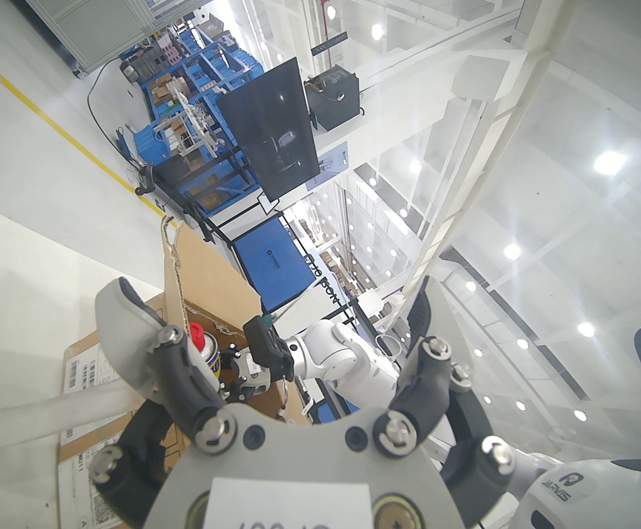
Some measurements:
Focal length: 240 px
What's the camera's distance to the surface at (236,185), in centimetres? 334.0
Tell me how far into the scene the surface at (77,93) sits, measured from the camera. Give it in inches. 76.5
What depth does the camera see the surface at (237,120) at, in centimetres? 217.9
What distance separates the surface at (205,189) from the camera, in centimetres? 285.9
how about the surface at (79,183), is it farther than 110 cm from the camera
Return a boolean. true
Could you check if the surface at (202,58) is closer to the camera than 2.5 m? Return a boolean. false
